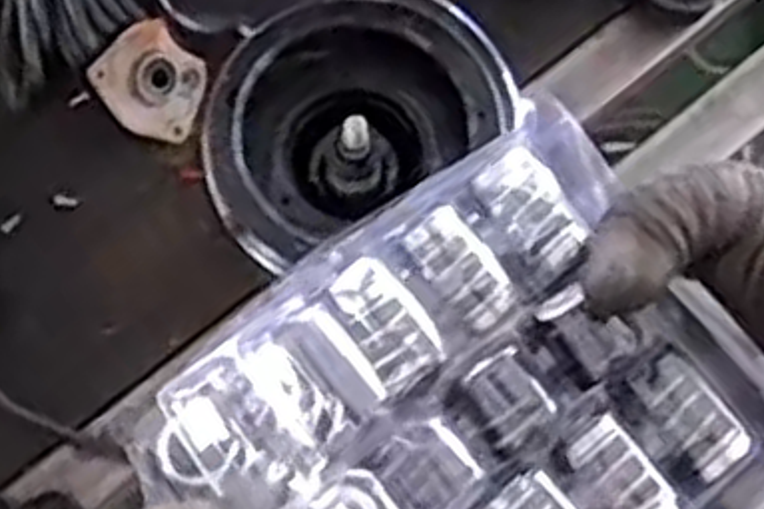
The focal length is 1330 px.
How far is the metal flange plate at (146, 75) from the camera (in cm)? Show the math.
Edge pixels: (107, 48), (194, 135)
Actual span ~ 6.6 cm
Apparent span = sqrt((194 - 107)**2 + (135 - 48)**2) = 123 px
Depth = focal length * actual span / apparent span = 1330 * 6.6 / 123 = 71.4 cm
